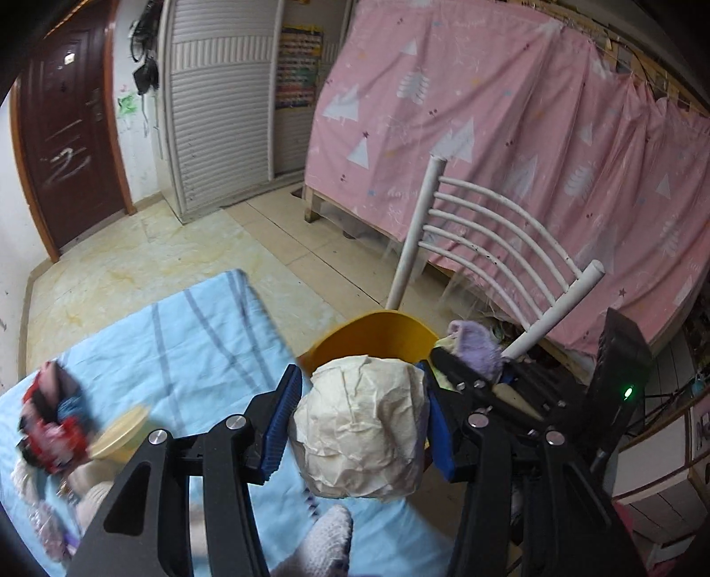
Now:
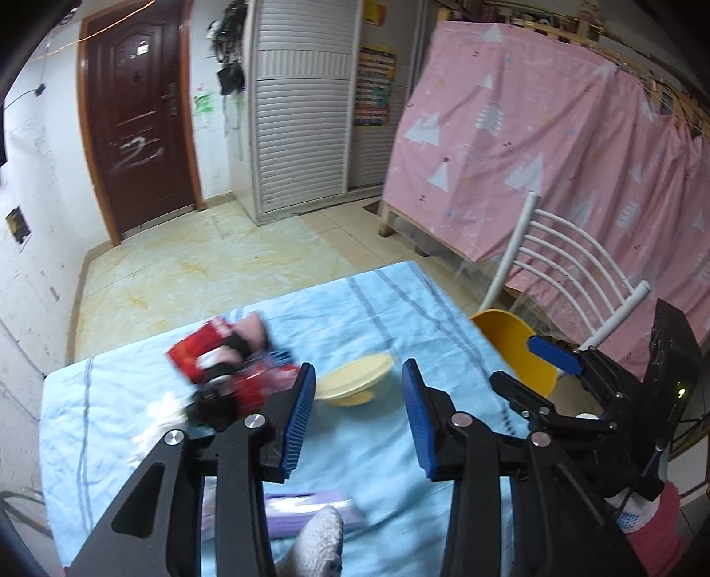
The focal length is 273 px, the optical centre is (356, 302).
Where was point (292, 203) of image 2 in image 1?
[217, 196]
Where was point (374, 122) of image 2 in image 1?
[299, 103]
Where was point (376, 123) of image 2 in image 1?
[302, 104]
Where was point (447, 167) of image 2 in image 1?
[367, 142]
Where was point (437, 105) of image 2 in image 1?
[357, 78]
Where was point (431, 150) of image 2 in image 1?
[350, 125]
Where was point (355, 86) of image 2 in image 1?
[277, 68]
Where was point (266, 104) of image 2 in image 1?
[183, 98]
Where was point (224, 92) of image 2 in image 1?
[141, 91]
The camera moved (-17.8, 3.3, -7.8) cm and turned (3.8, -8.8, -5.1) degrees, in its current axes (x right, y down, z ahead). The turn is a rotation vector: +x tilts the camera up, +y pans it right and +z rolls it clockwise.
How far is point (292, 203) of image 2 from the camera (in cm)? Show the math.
Same point in image 1: (217, 196)
Lens distortion: too large to triangulate
Depth ≈ 187.6 cm
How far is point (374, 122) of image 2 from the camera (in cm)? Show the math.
Same point in image 1: (299, 103)
Lens distortion: too large to triangulate
Depth ≈ 182.7 cm
